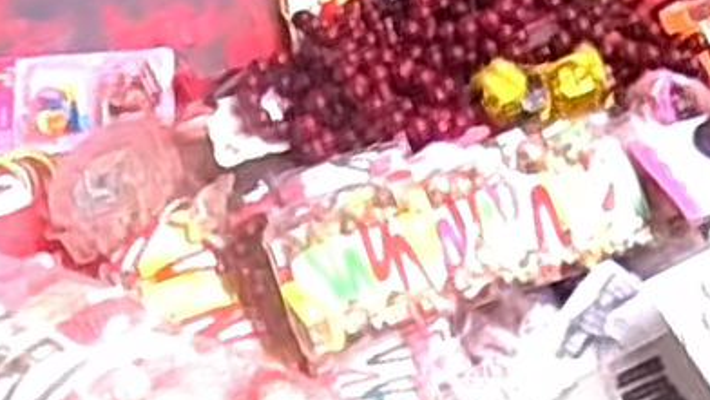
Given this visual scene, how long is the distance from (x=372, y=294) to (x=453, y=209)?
2.76 inches

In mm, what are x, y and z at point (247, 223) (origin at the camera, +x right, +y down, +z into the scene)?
(-67, 14, 822)

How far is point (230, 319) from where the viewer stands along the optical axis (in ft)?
2.571

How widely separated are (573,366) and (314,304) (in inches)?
5.96

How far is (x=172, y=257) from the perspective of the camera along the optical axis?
810 mm

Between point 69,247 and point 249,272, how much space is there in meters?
0.132

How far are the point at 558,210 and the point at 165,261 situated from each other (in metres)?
0.240

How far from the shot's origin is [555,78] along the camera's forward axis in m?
0.840

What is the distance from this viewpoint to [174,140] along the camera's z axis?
0.877 meters

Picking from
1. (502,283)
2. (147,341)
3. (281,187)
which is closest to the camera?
(147,341)

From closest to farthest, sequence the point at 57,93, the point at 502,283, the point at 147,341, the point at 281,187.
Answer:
1. the point at 147,341
2. the point at 502,283
3. the point at 281,187
4. the point at 57,93

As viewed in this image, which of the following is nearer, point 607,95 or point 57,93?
point 607,95

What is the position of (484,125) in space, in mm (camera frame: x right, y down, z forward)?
(84, -48, 852)

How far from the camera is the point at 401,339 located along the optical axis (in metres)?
0.767

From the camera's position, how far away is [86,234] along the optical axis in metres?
0.851

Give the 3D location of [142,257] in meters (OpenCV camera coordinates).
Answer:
(-0.129, 0.035, 0.811)

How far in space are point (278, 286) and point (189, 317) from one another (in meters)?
0.054

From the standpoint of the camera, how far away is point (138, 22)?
3.165ft

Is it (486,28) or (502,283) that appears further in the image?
(486,28)

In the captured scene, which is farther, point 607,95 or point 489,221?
point 607,95

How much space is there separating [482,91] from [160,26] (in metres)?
0.256

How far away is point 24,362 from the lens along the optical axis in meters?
0.342

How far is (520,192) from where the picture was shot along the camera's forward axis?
0.775 metres
